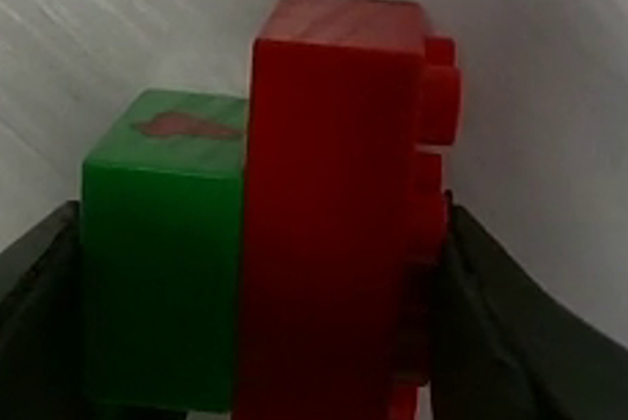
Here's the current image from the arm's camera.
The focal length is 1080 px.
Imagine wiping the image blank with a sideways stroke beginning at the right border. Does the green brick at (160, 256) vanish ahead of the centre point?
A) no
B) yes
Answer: A
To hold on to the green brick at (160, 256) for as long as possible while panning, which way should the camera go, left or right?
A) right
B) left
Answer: B
